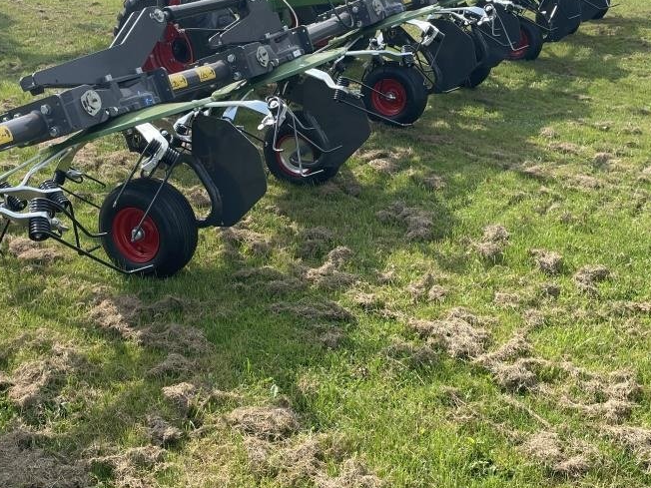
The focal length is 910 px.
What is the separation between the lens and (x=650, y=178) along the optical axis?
5458 mm

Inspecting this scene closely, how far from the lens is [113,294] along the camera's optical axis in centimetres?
396

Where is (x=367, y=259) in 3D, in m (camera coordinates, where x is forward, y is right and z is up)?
(4.33, 0.20, -0.07)

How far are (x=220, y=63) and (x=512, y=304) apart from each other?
2031 millimetres

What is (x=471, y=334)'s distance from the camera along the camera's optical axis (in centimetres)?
368

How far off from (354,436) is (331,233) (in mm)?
1670

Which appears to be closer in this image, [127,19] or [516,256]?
[516,256]

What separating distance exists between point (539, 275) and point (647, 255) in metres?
0.63

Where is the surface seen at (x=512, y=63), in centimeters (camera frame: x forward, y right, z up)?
(804, 165, 160)

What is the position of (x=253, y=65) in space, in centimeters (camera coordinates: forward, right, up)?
(490, -39, 97)

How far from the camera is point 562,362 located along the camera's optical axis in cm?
352

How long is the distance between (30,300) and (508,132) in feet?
11.7

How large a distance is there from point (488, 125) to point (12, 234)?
3.36 metres

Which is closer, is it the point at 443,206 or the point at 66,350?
the point at 66,350

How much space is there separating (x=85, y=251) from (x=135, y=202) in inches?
15.8

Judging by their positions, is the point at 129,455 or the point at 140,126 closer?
the point at 129,455

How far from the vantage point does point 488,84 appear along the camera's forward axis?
7.38 m

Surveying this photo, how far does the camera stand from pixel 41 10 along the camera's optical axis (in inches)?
378

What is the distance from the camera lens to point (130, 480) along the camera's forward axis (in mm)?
2844

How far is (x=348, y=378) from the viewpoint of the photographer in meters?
3.40

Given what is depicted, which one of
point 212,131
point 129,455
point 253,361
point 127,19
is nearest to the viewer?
point 129,455

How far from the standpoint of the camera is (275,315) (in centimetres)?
381

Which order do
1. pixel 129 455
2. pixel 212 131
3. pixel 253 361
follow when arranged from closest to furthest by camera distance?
pixel 129 455
pixel 253 361
pixel 212 131
